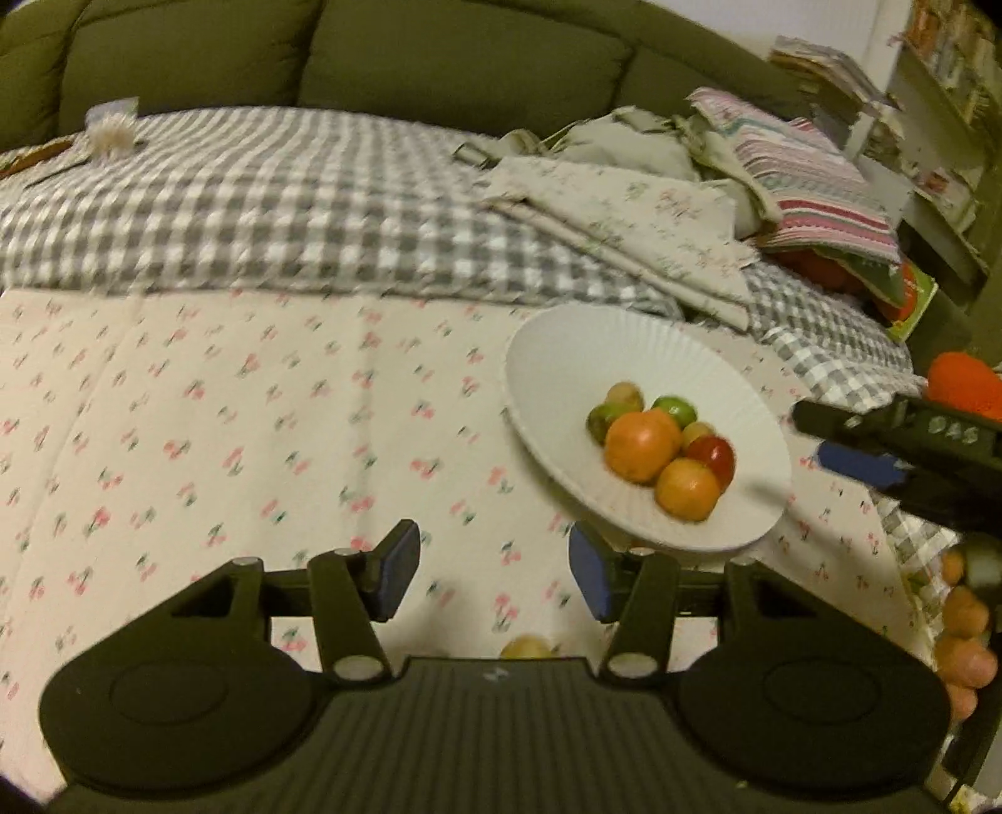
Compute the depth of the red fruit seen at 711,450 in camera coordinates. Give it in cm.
25.7

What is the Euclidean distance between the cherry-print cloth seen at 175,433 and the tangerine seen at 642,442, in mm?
273

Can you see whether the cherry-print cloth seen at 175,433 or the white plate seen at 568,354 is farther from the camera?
white plate

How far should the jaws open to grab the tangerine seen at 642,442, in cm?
4.6

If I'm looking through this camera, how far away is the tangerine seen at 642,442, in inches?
9.9

